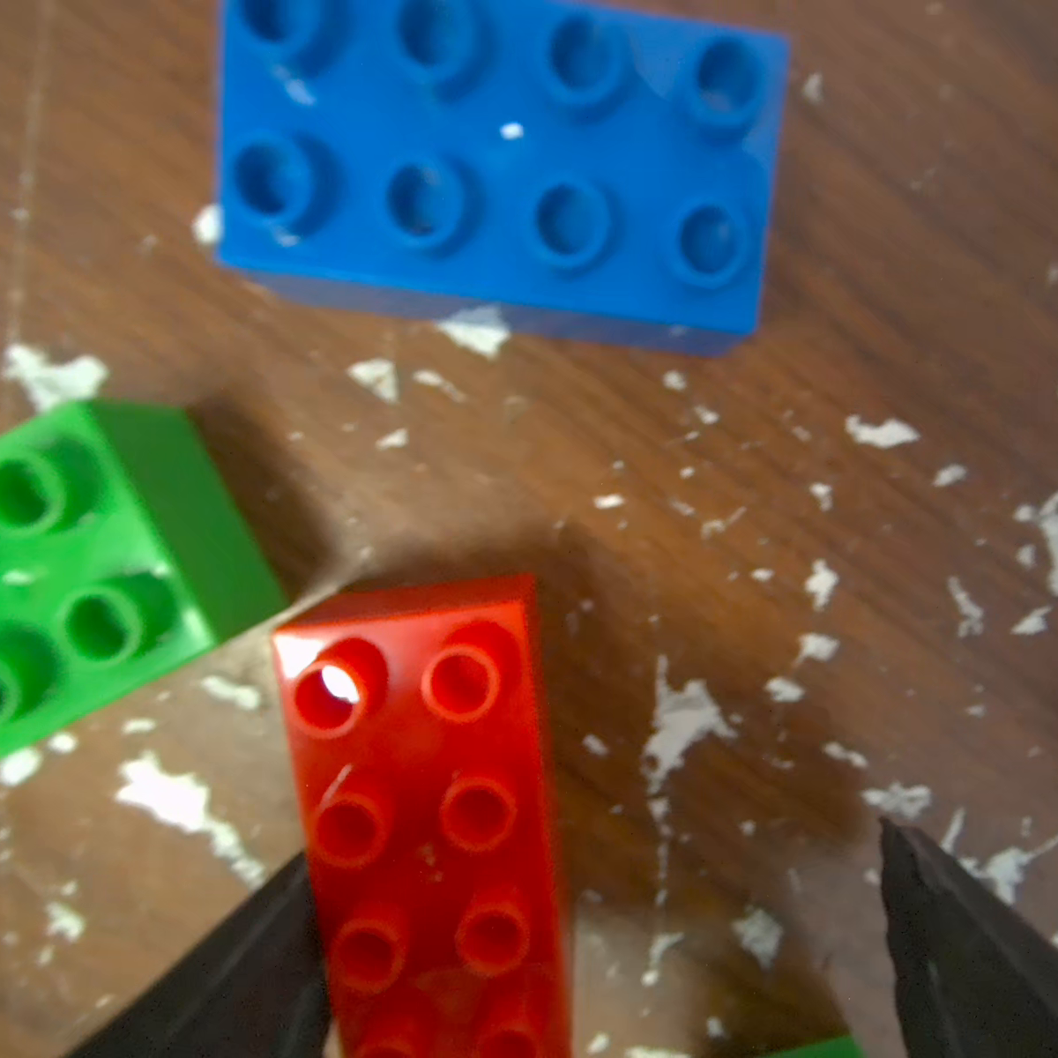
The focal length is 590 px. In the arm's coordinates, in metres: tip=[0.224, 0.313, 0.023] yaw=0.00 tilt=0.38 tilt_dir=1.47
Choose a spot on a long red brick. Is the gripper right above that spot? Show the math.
Long red brick: pixel (431, 824)
Where the gripper would land: (602, 857)
Error right in the image ≈ -0.022 m
Error up in the image ≈ 0.019 m
Image right, in the arm's axes = (cos(yaw), sin(yaw)) = (cos(0.00), sin(0.00)) = (1.000, 0.000)
Image up, in the arm's axes = (-sin(yaw), cos(yaw)) = (0.000, 1.000)
Move = error right × image right + error up × image up = -0.022 × (1.000, 0.000) + 0.019 × (0.000, 1.000) = (-0.022, 0.019) m
Target = tip + move = (0.224, 0.313) + (-0.022, 0.019) = (0.202, 0.332) m
Distance to move = √((-0.022)² + 0.019²) = 0.029 m
Lined up (within 0.02 m)? 0.029 ≥ 0.02, so no
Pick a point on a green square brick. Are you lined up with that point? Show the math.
Green square brick: pixel (47, 569)
Where the gripper would land: (602, 857)
Error right in the image ≈ -0.066 m
Error up in the image ≈ 0.049 m
Image right, in the arm's axes = (cos(yaw), sin(yaw)) = (cos(0.00), sin(0.00)) = (1.000, 0.000)
Image up, in the arm's axes = (-sin(yaw), cos(yaw)) = (0.000, 1.000)
Move = error right × image right + error up × image up = -0.066 × (1.000, 0.000) + 0.049 × (0.000, 1.000) = (-0.066, 0.049) m
Target = tip + move = (0.224, 0.313) + (-0.066, 0.049) = (0.158, 0.362) m
Distance to move = √((-0.066)² + 0.049²) = 0.082 m
Lined up (within 0.02 m)? 0.082 ≥ 0.02, so no
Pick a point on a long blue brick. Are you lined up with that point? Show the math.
Long blue brick: pixel (503, 166)
Where the gripper would land: (602, 857)
Error right in the image ≈ -0.012 m
Error up in the image ≈ 0.092 m
Image right, in the arm's axes = (cos(yaw), sin(yaw)) = (cos(0.00), sin(0.00)) = (1.000, 0.000)
Image up, in the arm's axes = (-sin(yaw), cos(yaw)) = (0.000, 1.000)
Move = error right × image right + error up × image up = -0.012 × (1.000, 0.000) + 0.092 × (0.000, 1.000) = (-0.012, 0.092) m
Target = tip + move = (0.224, 0.313) + (-0.012, 0.092) = (0.212, 0.405) m
Distance to move = √((-0.012)² + 0.092²) = 0.093 m
Lined up (within 0.02 m)? 0.093 ≥ 0.02, so no
